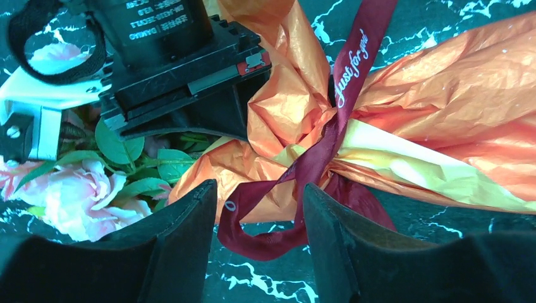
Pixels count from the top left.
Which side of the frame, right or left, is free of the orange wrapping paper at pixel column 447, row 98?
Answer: left
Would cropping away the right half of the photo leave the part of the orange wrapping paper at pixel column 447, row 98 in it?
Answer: no
